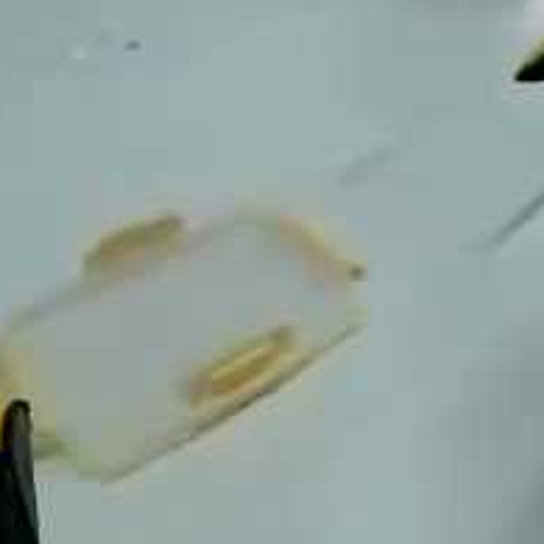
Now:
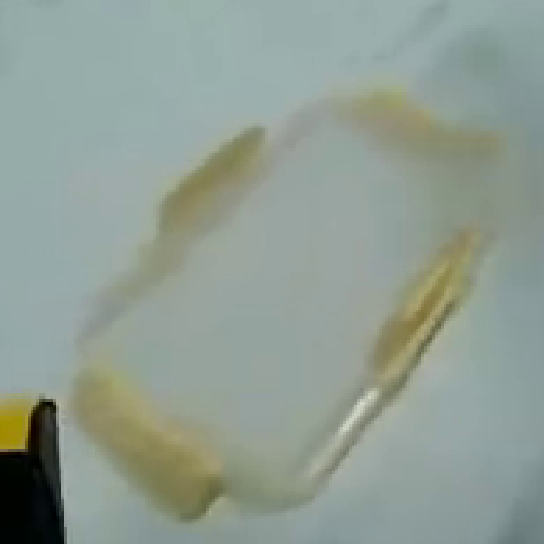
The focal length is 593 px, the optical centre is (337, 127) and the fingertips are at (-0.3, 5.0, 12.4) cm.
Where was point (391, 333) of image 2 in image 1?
[201, 384]
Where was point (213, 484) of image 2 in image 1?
[59, 446]
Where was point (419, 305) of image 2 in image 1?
[230, 372]
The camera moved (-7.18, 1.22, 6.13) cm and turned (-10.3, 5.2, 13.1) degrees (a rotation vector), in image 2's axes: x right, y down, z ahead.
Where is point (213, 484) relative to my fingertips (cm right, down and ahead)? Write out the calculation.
Match in image 1: (59, 446)
Lens distortion: too large to triangulate
Estimated depth ≈ 16.6 cm
Right of the camera ≈ -4.1 cm
Down from the camera ≈ 11.7 cm
Offset = (right, down, depth) - fingertips = (-4.1, 11.7, 16.6) - (-0.3, 5.0, 12.4) = (-3.8, 6.7, 4.2) cm
Between the fingers? no
